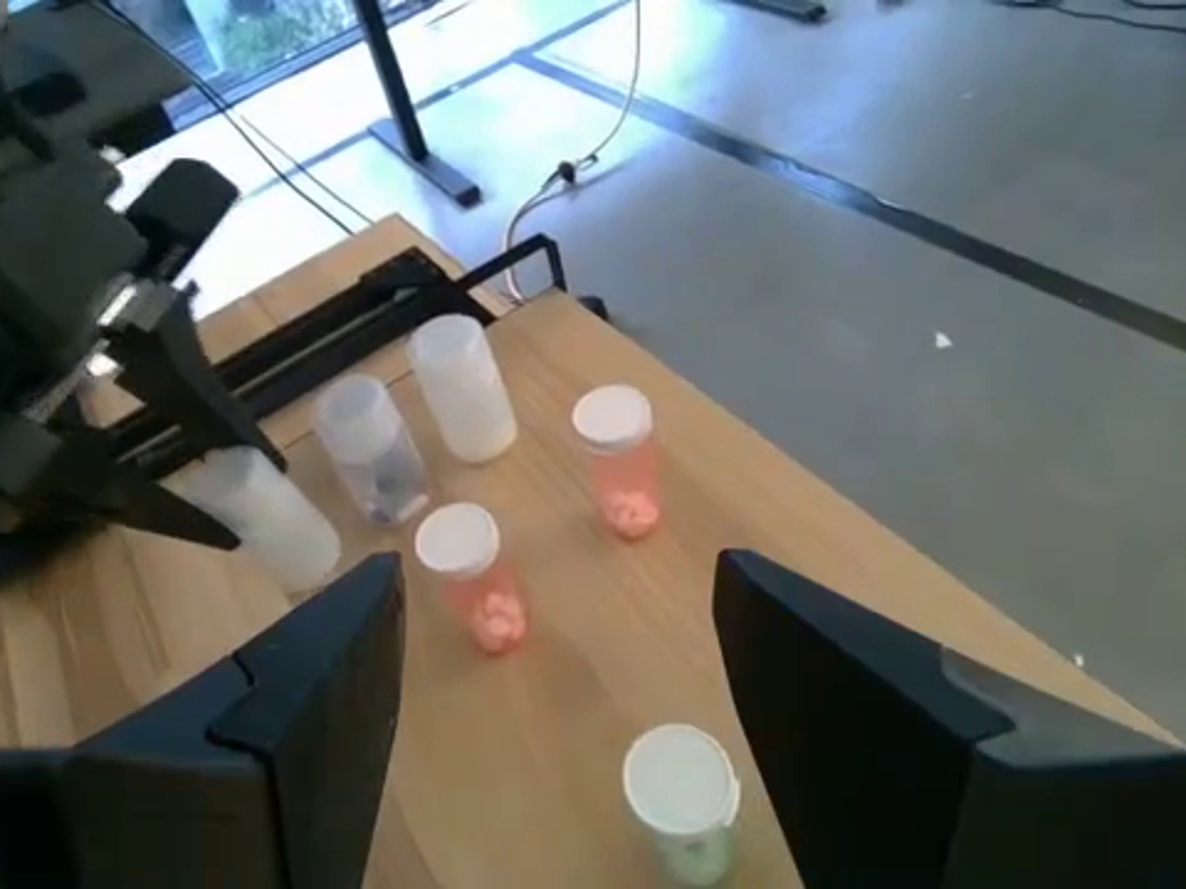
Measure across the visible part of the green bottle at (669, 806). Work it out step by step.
Real size ≈ 2.5 cm
Edge pixels: (628, 806), (740, 806)
Apparent size = 740 − 628 = 112 px
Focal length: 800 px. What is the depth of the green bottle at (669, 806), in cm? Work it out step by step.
Depth = focal length × real size ÷ apparent size = 800 × 2.5 ÷ 112 = 17.9 cm
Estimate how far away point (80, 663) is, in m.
0.53
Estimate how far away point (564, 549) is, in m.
0.32
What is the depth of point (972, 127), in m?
2.07
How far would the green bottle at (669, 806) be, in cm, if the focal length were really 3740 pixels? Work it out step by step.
Depth = focal length × real size ÷ apparent size = 3740 × 2.5 ÷ 112 = 83.5 cm
